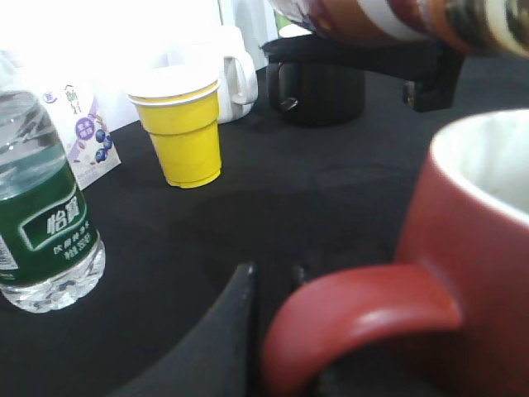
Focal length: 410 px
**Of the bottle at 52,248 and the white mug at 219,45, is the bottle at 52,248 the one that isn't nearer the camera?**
No.

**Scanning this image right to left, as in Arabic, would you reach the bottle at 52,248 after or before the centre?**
After.

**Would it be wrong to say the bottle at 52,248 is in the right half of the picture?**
Yes.

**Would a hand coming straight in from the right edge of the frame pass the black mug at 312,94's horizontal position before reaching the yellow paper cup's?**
Yes.

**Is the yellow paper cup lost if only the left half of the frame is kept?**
No.

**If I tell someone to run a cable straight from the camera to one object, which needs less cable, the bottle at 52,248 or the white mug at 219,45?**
The bottle.

